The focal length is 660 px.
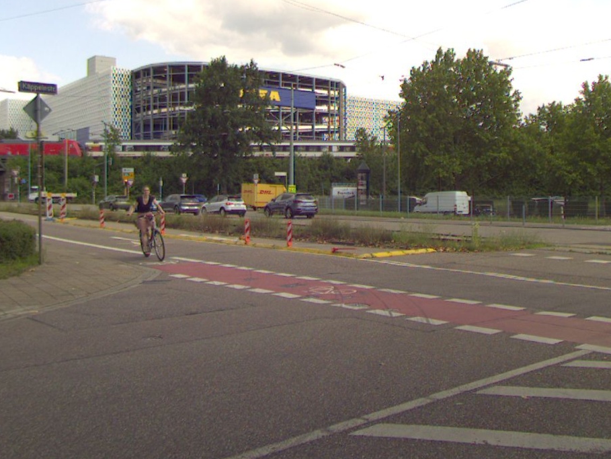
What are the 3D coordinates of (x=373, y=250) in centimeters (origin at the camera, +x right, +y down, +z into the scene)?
(164, 46, 1604)

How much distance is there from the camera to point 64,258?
1422cm

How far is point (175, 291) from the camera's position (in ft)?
33.0

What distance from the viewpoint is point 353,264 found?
1369 cm

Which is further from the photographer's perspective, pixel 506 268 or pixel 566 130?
pixel 566 130

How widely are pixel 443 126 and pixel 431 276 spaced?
52.5 meters

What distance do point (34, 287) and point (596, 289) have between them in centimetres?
861

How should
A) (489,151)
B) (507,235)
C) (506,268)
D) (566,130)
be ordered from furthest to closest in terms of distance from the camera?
(566,130) → (489,151) → (507,235) → (506,268)

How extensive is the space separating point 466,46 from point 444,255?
54.0 meters

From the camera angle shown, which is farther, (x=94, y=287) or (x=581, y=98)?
(x=581, y=98)

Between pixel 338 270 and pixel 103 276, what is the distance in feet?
14.1

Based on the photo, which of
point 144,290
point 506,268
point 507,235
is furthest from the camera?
point 507,235

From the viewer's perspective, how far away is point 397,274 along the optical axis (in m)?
11.8

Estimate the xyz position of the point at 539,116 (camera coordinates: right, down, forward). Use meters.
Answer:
(27.95, -12.93, 78.22)

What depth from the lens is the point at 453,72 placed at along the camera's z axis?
6443 cm

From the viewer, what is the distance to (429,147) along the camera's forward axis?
62520 millimetres

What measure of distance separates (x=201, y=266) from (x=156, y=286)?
2.84m

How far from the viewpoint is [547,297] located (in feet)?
30.5

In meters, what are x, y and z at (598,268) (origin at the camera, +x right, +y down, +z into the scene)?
(5.52, 0.69, 12.53)

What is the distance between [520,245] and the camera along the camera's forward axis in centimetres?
1743

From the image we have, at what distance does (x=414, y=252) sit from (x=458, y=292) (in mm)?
6155

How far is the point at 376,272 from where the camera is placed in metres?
12.2

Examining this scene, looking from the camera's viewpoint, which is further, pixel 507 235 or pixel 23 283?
pixel 507 235
